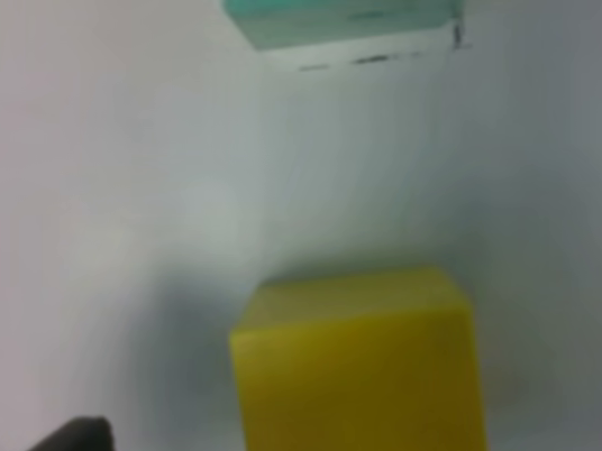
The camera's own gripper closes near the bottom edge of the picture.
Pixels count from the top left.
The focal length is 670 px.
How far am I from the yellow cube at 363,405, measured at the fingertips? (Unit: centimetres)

1.0 centimetres

